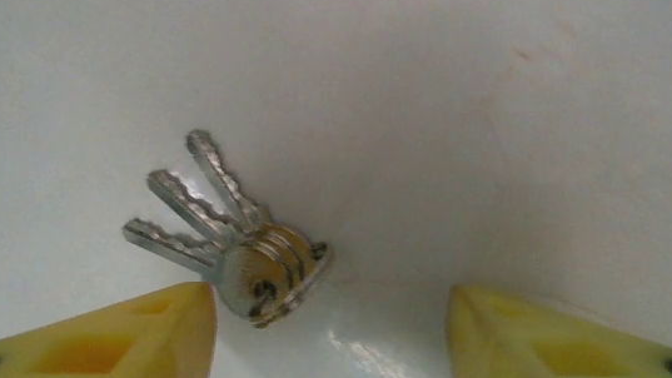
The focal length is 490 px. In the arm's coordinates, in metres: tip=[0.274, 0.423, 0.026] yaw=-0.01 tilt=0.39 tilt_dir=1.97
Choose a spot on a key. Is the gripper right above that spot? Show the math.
Key: pixel (247, 250)
Spot straight below the gripper: (338, 292)
Gap right in the picture ≈ -0.018 m
Gap up in the picture ≈ 0.009 m
Picture right, in the arm's axes = (cos(yaw), sin(yaw)) = (cos(-0.01), sin(-0.01)) = (1.000, -0.010)
Picture up, in the arm's axes = (-sin(yaw), cos(yaw)) = (0.010, 1.000)
Move = gap right · picture right + gap up · picture up = -0.018 · (1.000, -0.010) + 0.009 · (0.010, 1.000) = (-0.018, 0.009) m
New position = tip + move = (0.274, 0.423) + (-0.018, 0.009) = (0.256, 0.432) m
Length of the move = √((-0.018)² + 0.009²) = 0.02012 m
Lined up (within 0.02 m)? 0.02012 ≥ 0.02, so no
